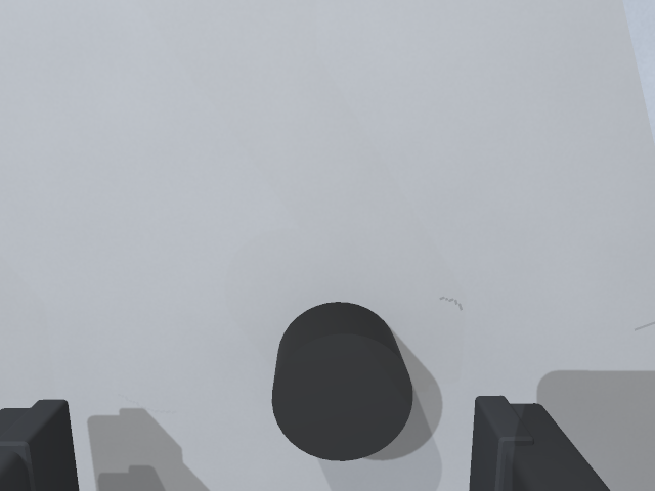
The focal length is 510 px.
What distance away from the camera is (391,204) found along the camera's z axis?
0.365 feet

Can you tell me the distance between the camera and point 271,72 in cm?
10.4

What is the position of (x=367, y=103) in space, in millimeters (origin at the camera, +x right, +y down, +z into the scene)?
(8, -30, 106)

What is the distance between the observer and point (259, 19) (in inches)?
4.00

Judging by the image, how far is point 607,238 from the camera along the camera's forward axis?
11.5 centimetres

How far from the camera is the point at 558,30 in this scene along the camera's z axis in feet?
0.34

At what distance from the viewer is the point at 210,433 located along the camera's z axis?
0.404ft

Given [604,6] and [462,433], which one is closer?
[604,6]

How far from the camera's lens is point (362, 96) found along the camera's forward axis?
0.11 m

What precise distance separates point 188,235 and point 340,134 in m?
0.04

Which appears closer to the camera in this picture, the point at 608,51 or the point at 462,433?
the point at 608,51

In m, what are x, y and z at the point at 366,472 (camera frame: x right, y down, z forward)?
(0.010, 0.057, 0.127)

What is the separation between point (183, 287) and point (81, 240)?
0.95 inches

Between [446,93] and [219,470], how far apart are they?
10.3 cm

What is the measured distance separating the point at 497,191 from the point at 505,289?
0.075 ft

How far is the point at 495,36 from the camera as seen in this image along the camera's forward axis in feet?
0.34
